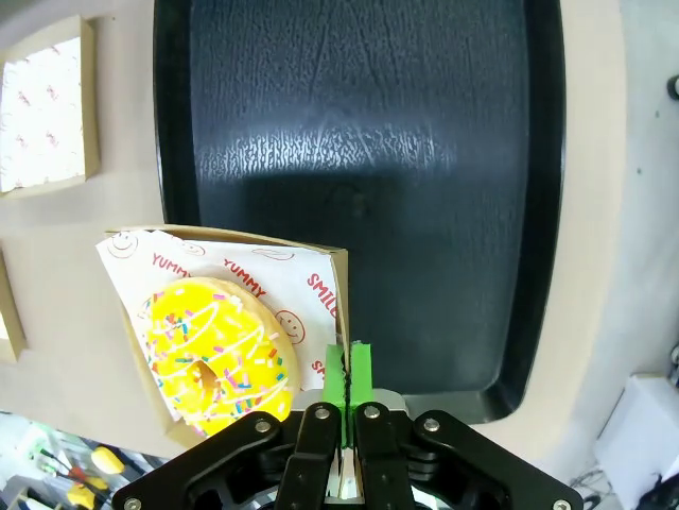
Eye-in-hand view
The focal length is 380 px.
Question: Looking at this photo, what's the depth of the paper-lined box at <332, 271>? Roughly is fine.
Answer: 15 cm

Question: how far between the black tray at <361, 159> and the paper-lined box at <332, 271>
Roughly is fine.
Answer: 14 cm

Question: i need the depth for point <294, 318>
Roughly is fine.
Answer: 16 cm

Question: Quick one: the black tray at <361, 159> or point <633, 360>, which is farther out from the camera?
Answer: point <633, 360>

Question: How far is point <25, 291> from where the picture was taken? Roughly is fine.
Answer: 33 cm

Question: How far away does point <400, 244> sit from the point where this was shot? Roughly is fine.
Answer: 29 cm

Question: Compare the depth of point <602, 438> and point <534, 393>; which is closer to the camera?
Answer: point <534, 393>

Question: Give me the range from the camera to point <118, 259>. Roughly is fine.
Answer: 17 cm

